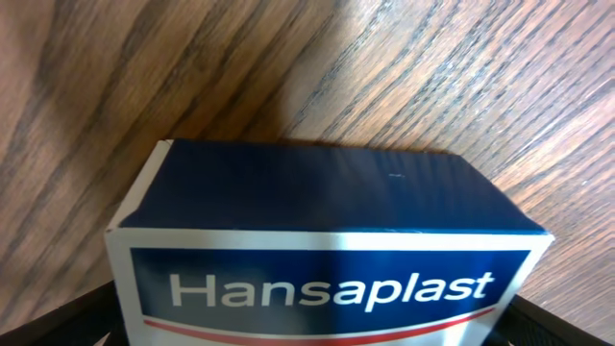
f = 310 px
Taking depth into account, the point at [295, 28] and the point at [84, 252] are 84 millimeters apart.
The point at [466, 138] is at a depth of 86 millimeters.
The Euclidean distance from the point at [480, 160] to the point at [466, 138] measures 10 millimeters.
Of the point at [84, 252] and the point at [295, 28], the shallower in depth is the point at [295, 28].
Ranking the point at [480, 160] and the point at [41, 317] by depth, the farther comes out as the point at [480, 160].
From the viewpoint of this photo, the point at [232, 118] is 74 millimeters away.
